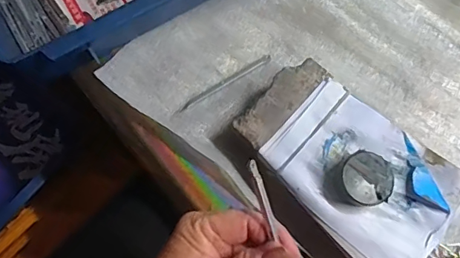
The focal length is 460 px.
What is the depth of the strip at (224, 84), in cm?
41.7
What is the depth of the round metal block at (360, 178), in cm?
34.0
